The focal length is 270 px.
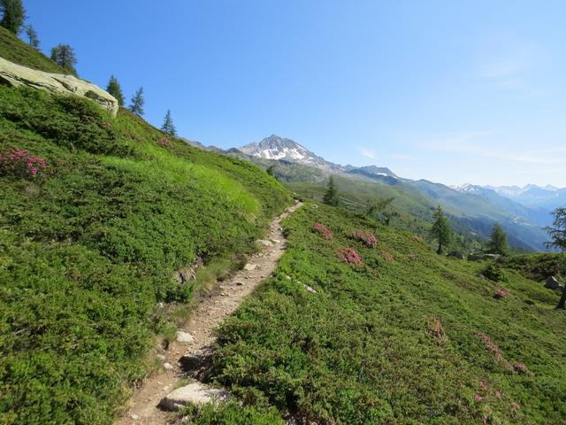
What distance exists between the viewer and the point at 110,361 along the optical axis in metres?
7.61

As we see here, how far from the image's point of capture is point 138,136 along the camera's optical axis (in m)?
28.4

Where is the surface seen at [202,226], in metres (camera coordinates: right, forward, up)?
(-5.19, 17.44, -0.88)

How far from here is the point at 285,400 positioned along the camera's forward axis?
27.4 ft

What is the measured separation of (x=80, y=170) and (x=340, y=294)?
1863 cm

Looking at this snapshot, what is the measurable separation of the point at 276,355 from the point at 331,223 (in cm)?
2637

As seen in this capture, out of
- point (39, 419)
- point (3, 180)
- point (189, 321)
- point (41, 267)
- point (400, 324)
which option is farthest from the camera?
point (400, 324)

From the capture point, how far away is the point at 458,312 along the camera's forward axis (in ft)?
75.9

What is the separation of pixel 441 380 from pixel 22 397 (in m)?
14.8

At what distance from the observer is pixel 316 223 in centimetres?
3244

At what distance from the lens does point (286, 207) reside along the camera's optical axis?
1476 inches

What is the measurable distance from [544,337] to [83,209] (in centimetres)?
3607

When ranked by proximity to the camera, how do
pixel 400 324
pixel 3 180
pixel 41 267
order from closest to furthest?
pixel 41 267, pixel 3 180, pixel 400 324

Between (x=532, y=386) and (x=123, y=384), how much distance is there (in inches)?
846

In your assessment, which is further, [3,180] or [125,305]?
[3,180]

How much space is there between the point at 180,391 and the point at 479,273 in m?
53.3

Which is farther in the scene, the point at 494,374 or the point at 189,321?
the point at 494,374

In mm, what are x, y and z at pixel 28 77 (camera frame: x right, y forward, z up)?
(-22659, 24219, 12019)

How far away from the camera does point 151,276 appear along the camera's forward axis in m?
11.4

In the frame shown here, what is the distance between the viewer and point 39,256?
982cm

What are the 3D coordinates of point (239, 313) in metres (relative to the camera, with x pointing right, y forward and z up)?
(-1.93, 11.99, -4.47)

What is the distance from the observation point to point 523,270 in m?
60.9

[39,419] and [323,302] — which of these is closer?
[39,419]
